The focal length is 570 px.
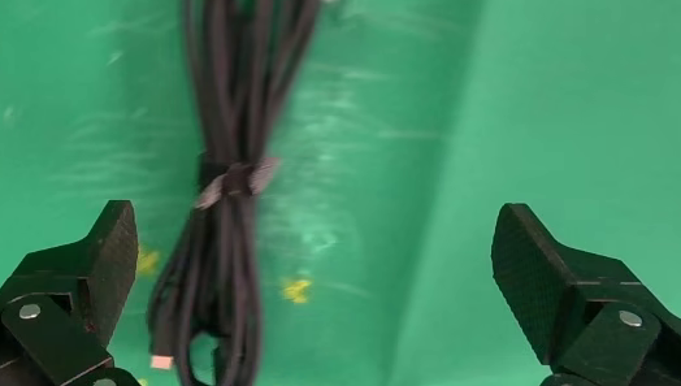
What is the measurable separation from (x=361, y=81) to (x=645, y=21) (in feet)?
0.34

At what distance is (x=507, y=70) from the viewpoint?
0.706 ft

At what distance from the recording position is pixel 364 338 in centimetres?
23.9

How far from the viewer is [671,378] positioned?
0.11 metres

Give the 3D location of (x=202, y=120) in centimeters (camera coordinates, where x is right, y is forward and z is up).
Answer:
(-5.0, 20.0, 2.6)

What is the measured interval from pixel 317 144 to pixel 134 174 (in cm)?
7.2

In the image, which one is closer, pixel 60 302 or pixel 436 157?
pixel 60 302

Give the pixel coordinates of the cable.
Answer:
(231, 178)

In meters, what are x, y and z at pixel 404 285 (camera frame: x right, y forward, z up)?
(0.025, 0.234, -0.037)

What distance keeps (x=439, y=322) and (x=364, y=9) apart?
0.13 m

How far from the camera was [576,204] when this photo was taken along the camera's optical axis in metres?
0.23

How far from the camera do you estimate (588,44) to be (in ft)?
0.70

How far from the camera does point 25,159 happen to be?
210 mm

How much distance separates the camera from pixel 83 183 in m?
0.21

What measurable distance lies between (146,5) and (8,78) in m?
0.06

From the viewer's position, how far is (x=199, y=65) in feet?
0.64

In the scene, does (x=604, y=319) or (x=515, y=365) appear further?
(x=515, y=365)
